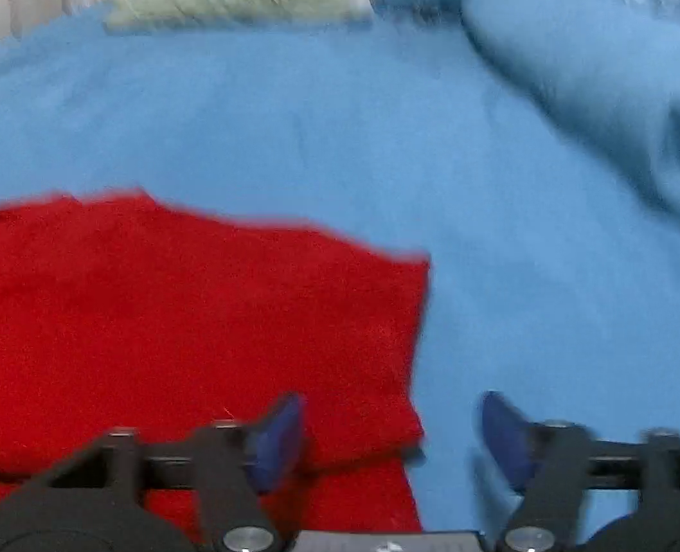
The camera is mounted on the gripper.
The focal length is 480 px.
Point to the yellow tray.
I can't see the yellow tray here.
Locate the rolled blue duvet and estimate the distance from the camera (inches).
column 670, row 105, 12.4 inches
